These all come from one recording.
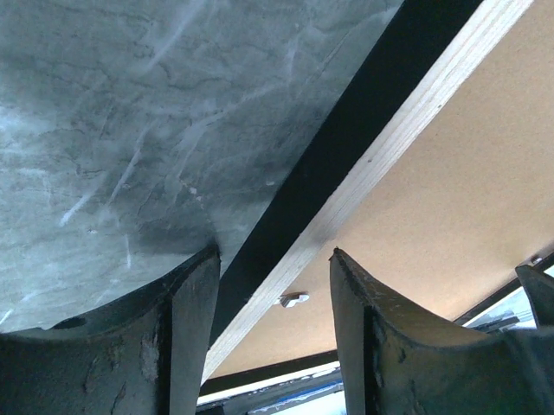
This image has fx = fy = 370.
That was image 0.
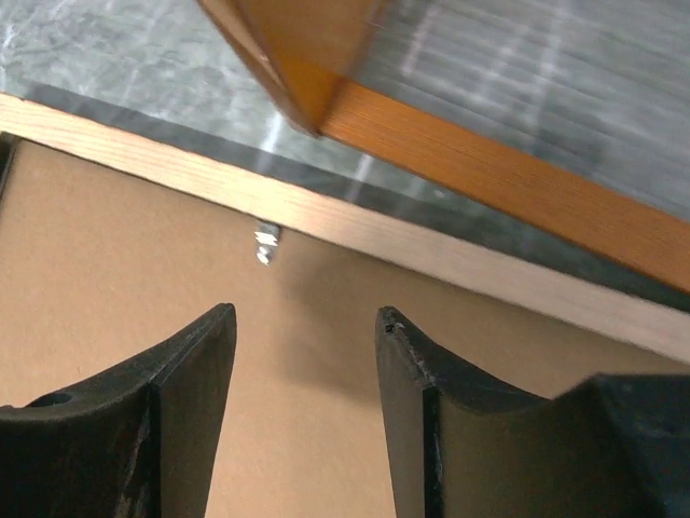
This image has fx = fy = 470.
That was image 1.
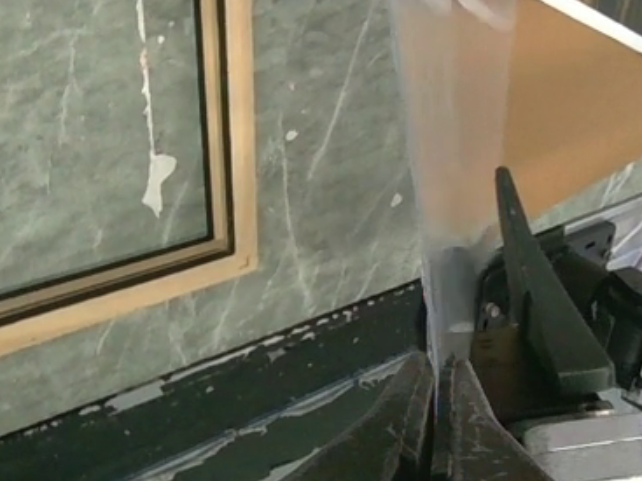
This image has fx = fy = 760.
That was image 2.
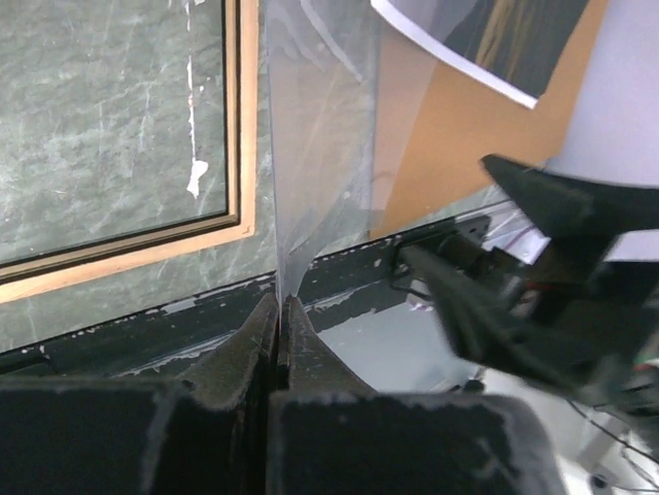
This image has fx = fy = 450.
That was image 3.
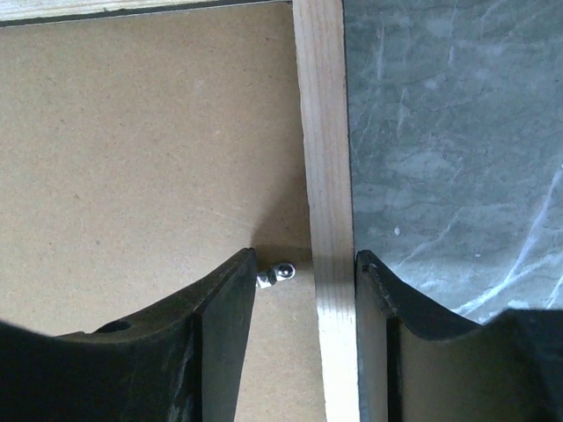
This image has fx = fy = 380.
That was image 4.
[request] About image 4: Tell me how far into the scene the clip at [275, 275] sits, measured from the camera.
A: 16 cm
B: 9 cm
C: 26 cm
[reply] A
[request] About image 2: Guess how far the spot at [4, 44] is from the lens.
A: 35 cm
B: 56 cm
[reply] A
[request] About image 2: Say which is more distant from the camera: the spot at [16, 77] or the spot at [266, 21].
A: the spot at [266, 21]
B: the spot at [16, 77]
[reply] A
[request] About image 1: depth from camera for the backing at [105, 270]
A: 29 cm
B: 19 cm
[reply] B
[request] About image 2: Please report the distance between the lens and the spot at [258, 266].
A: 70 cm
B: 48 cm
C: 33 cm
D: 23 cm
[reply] B
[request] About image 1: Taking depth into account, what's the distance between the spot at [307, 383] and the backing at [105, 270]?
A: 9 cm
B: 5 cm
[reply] A
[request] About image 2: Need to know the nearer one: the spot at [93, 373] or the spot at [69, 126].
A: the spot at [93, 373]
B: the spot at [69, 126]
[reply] B
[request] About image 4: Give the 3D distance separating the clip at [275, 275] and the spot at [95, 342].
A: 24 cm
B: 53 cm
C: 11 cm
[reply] C
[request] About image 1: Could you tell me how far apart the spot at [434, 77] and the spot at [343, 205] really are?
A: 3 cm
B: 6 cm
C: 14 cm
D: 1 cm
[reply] B
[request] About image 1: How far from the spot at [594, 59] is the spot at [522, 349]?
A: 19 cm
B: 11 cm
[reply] B
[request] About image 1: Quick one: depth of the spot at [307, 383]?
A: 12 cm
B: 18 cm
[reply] B
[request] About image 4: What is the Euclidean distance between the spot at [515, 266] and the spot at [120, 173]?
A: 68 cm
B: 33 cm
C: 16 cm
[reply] C
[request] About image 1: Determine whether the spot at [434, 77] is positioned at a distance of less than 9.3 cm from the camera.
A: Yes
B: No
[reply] B
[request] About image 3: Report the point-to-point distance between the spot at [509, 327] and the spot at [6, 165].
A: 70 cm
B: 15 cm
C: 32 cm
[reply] C
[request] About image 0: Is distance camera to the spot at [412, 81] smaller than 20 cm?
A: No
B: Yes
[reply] B
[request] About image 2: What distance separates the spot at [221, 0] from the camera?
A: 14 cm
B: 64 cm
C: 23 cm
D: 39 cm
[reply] D
